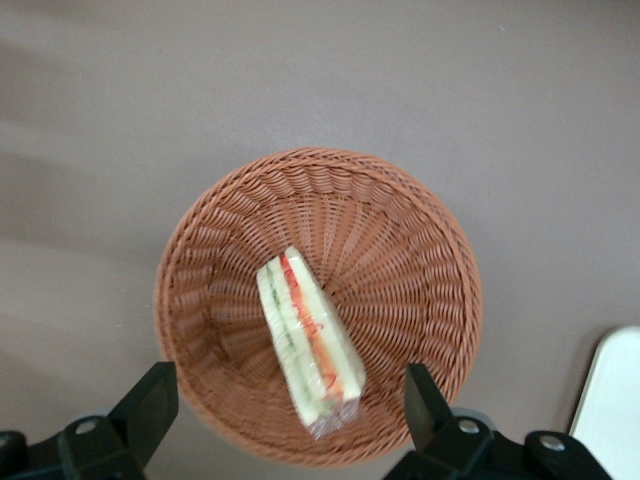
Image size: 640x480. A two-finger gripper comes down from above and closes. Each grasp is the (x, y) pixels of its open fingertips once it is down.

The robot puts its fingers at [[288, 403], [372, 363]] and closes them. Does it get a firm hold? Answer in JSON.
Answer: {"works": true}

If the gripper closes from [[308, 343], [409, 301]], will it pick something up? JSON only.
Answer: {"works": false, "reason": "finger_hits_object"}

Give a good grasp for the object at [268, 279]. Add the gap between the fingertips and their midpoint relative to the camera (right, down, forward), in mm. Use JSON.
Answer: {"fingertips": [[271, 371], [351, 328]], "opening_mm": 74, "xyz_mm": [-9, 84, 310]}

